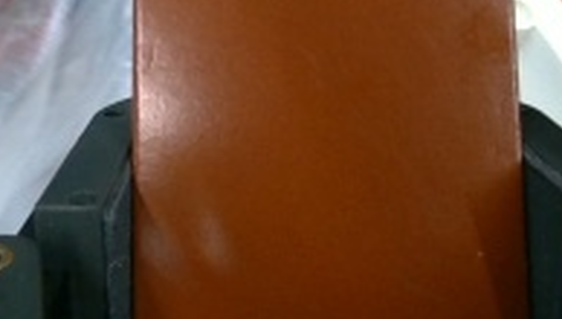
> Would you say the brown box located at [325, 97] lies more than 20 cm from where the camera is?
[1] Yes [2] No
2
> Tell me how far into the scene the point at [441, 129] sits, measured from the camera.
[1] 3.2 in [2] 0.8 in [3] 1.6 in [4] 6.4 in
1
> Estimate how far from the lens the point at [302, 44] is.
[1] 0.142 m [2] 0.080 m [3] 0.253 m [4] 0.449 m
2
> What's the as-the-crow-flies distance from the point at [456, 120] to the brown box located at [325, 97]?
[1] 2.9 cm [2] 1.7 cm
2
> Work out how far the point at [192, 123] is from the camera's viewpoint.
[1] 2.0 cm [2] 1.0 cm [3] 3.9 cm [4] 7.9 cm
4
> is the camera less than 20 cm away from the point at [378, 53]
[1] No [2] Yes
2
